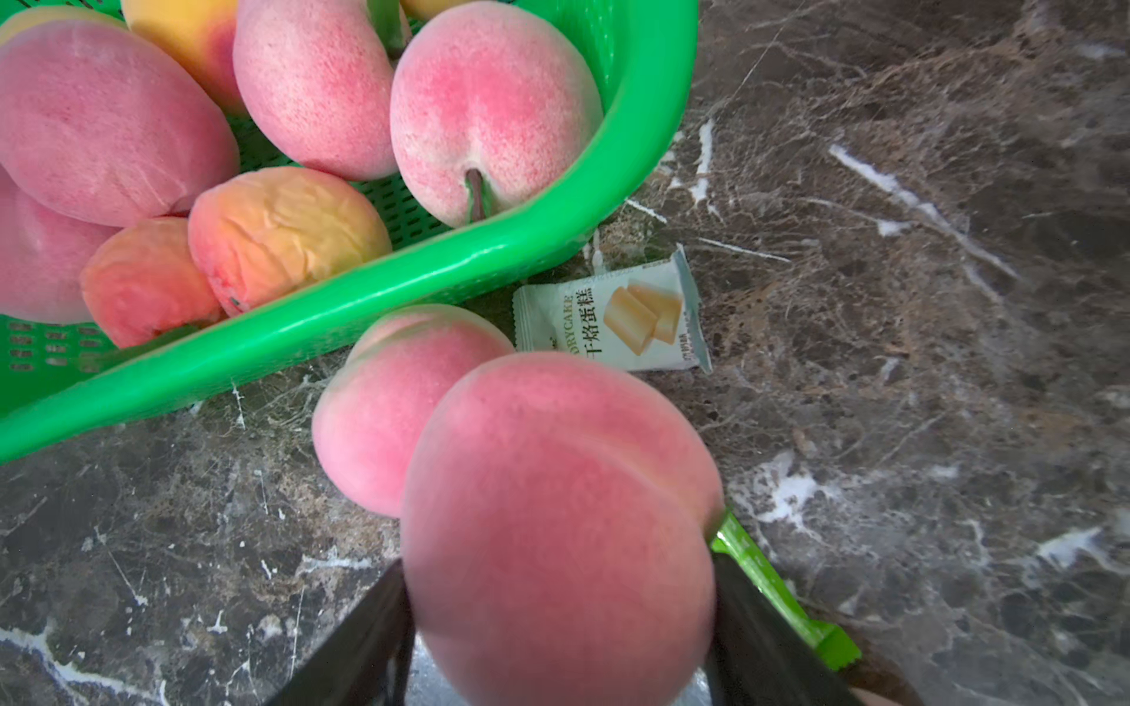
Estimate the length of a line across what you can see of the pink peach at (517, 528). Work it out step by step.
Actual span ≈ 6.2 cm
Edge pixels: (401, 528), (714, 528)
Span in pixels = 714 - 401 = 313 px
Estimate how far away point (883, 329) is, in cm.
16.3
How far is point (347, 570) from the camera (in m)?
0.203
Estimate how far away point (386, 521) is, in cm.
20.2
